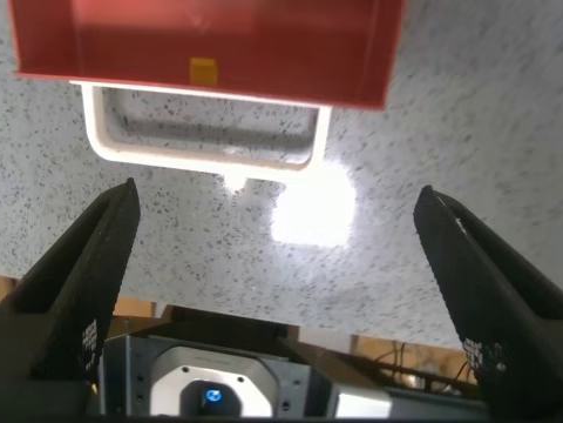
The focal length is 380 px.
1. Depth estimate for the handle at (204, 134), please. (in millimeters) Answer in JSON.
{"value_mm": 266}
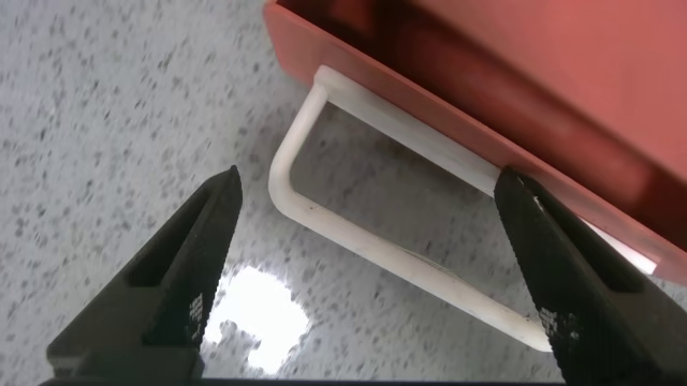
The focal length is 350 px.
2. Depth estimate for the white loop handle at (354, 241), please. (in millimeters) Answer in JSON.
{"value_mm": 137}
